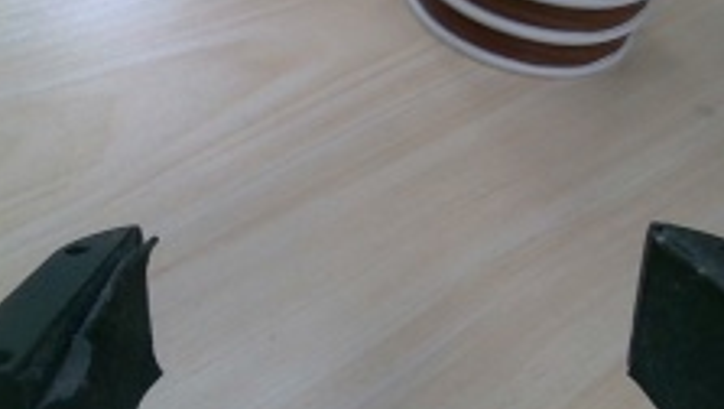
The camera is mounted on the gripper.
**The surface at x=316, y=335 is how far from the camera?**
I'd say 16.9 centimetres.

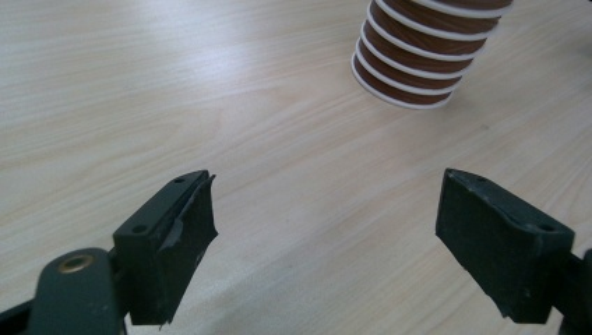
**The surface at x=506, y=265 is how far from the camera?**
I'd say 7.0 centimetres.

